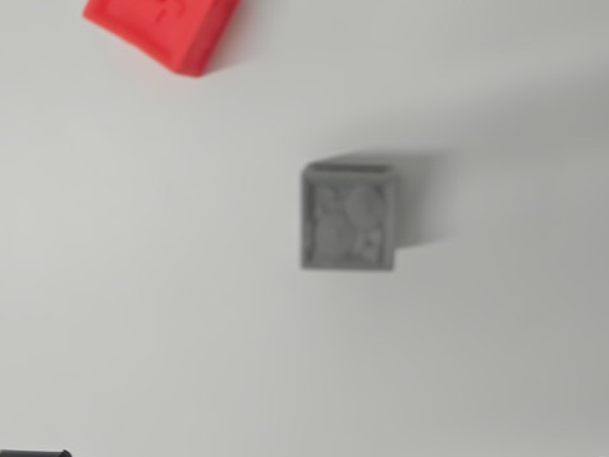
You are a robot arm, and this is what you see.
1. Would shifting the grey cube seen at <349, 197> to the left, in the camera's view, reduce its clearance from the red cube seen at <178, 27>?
Yes.
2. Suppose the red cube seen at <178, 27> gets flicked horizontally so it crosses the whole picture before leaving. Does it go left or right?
Right.
